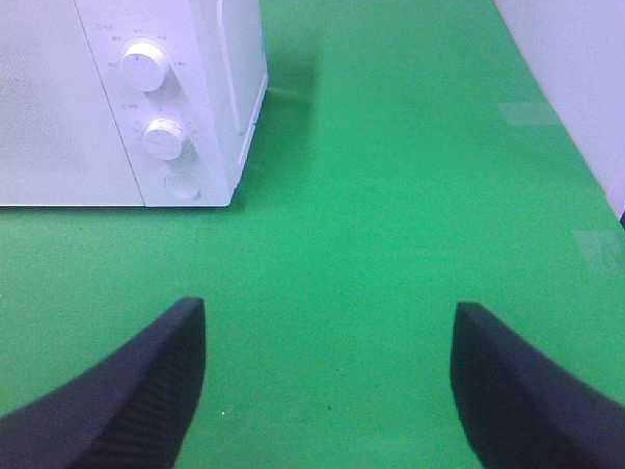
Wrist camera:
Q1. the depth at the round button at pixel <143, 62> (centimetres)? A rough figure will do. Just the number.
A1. 43

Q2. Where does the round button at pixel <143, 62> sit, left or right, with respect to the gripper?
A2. left

